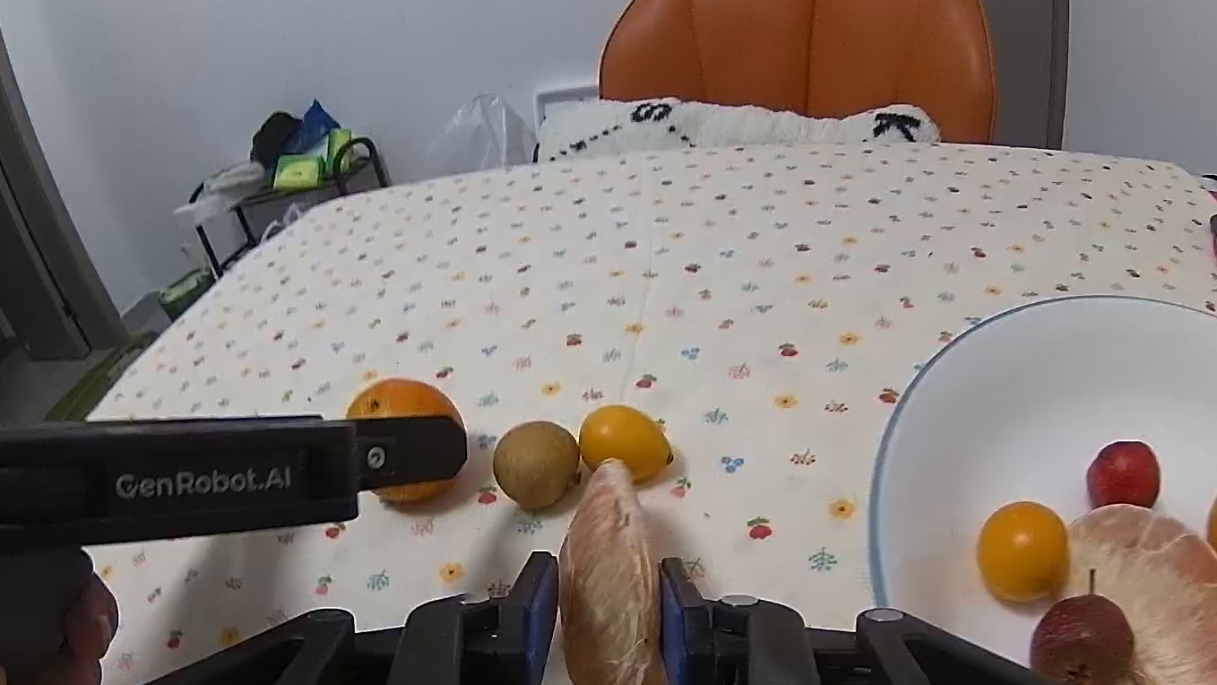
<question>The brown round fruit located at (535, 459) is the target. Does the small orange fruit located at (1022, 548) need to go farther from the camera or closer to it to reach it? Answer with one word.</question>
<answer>farther</answer>
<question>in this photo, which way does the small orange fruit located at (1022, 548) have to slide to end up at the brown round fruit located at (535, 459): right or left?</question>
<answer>left</answer>
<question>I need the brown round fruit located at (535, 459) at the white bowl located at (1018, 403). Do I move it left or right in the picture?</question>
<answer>right</answer>
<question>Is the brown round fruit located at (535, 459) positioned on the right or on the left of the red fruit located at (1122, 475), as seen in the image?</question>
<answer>left</answer>
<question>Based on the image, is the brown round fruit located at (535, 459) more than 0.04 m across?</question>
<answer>nope</answer>
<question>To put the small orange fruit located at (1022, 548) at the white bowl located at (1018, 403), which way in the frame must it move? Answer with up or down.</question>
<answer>up</answer>
